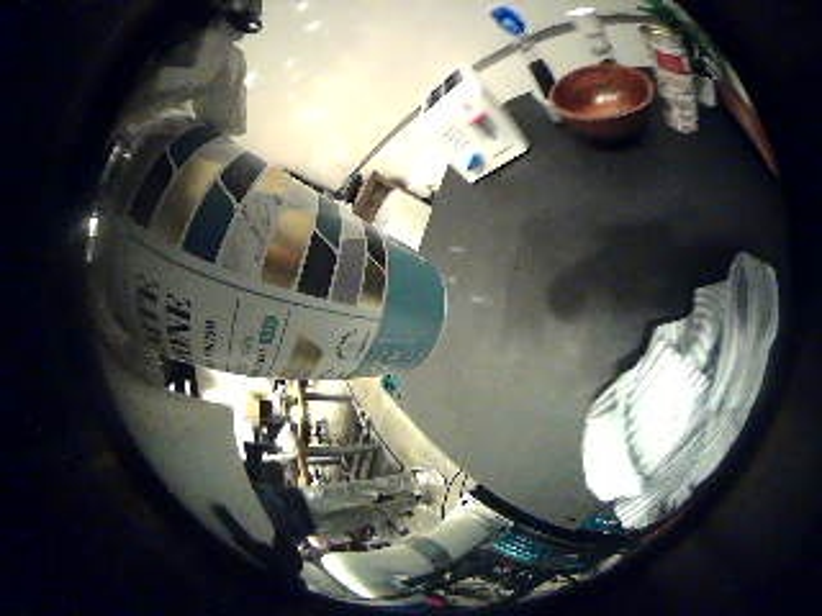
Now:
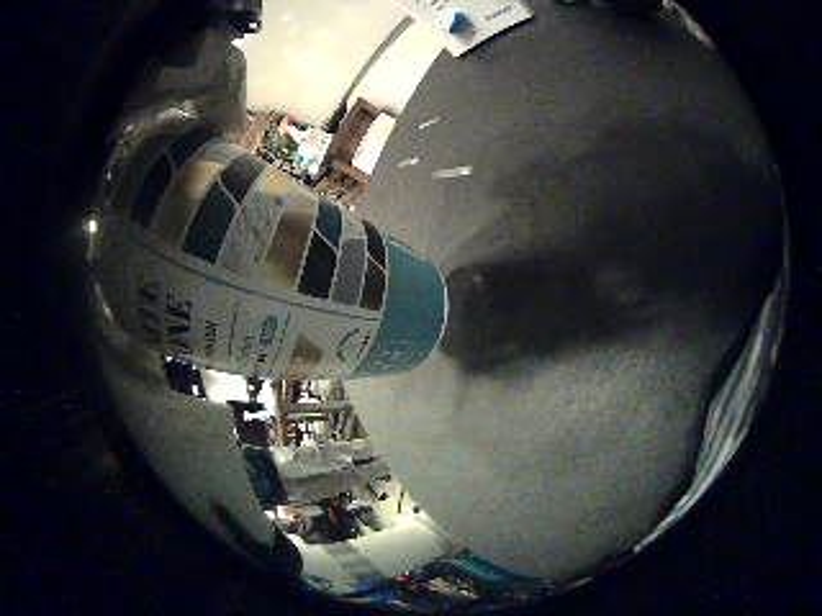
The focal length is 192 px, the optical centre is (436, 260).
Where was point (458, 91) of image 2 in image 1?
[477, 227]
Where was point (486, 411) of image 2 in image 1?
[507, 412]
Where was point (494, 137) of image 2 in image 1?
[503, 283]
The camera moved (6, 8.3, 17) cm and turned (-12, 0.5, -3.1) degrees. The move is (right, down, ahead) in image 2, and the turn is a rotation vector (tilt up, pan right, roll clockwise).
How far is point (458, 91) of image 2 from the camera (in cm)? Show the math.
In image 1: (477, 227)
Lens distortion: too large to triangulate
Depth ≈ 20.6 cm
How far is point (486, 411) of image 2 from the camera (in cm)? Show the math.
In image 1: (507, 412)
Lens distortion: too large to triangulate
Depth ≈ 9.3 cm
